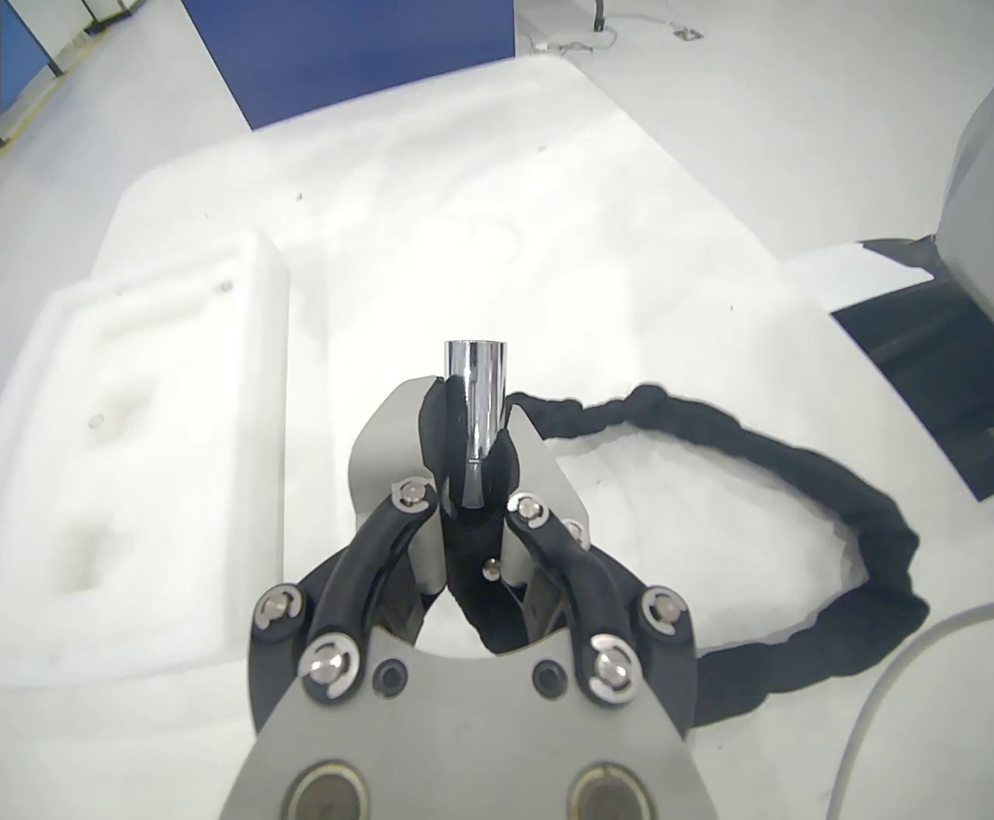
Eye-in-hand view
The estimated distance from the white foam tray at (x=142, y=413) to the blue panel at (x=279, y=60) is 0.52 m.
